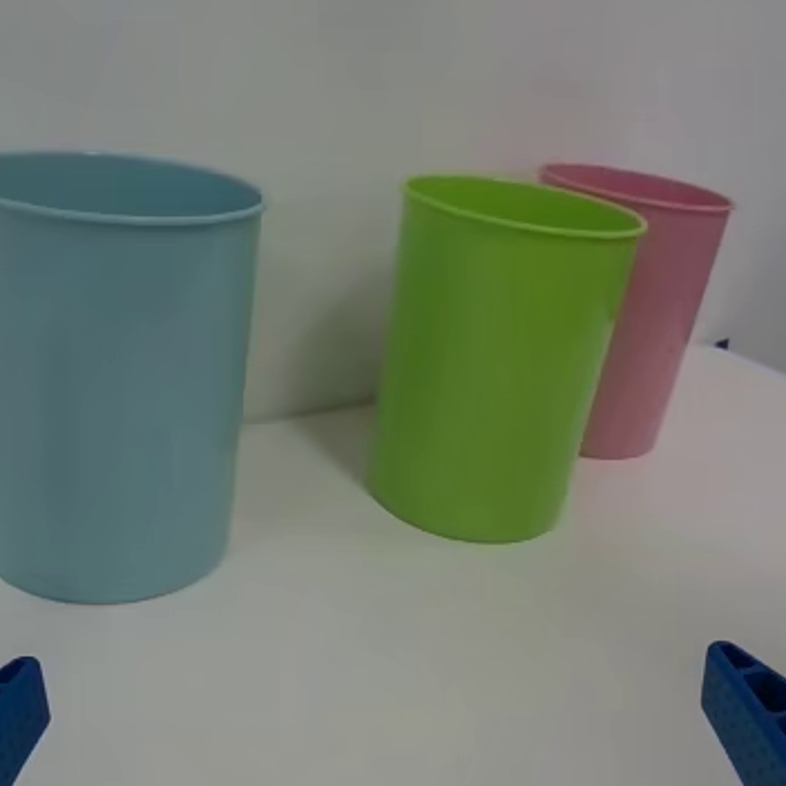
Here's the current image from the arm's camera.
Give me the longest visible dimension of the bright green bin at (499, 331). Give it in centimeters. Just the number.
26.1
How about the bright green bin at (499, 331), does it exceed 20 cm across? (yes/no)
no
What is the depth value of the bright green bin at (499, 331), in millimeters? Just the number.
543
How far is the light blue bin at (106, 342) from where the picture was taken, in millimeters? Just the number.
422
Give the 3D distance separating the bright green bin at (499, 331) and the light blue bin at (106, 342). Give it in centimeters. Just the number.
23.9
